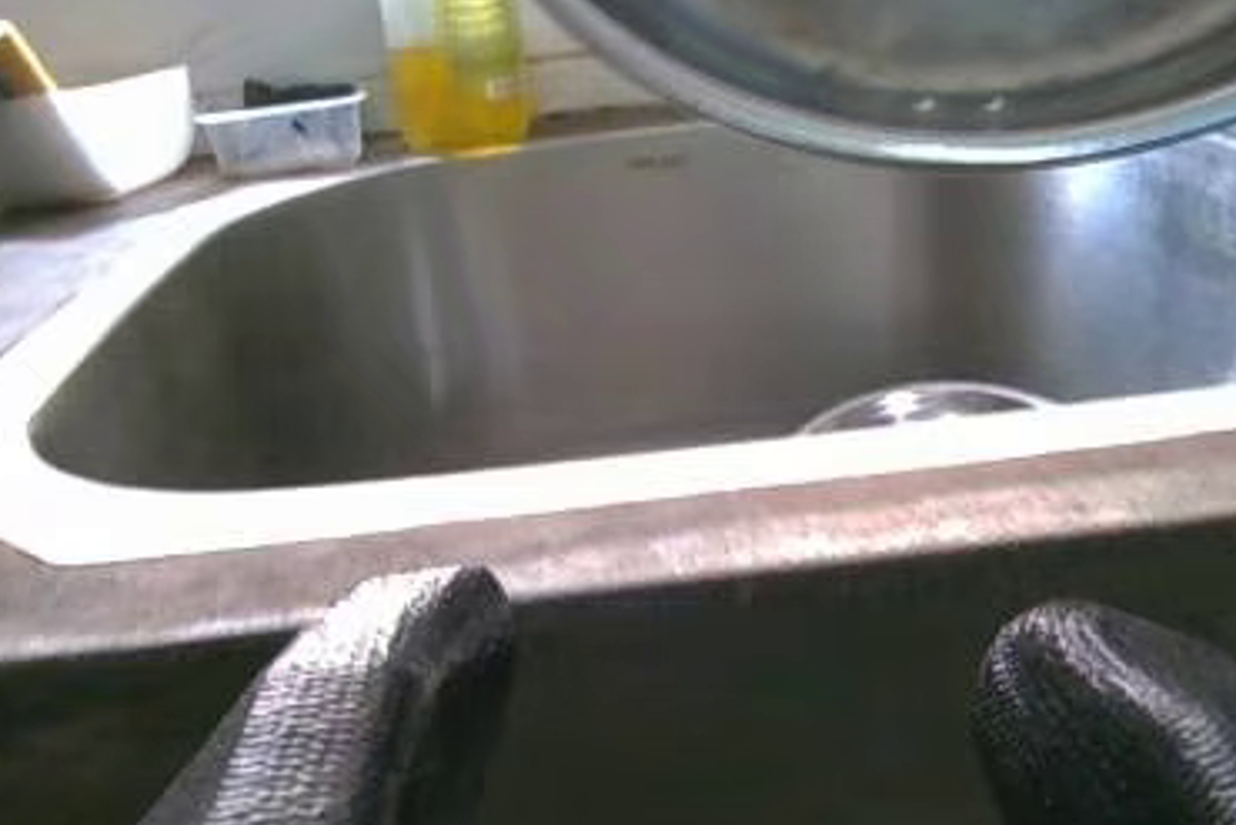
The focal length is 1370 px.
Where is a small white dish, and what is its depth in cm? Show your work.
Location: (41, 115)
Edges: (49, 93), (63, 202)
Apparent span = √((63 − 49)² + (202 − 93)²) = 110 px
Physical span ≈ 5.2 cm
Distance from the camera = focal length × physical span ÷ apparent span = 1370 × 5.2 ÷ 110 = 64.8 cm
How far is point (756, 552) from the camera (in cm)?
24.8
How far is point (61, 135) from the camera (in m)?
0.640
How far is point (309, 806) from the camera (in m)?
0.066
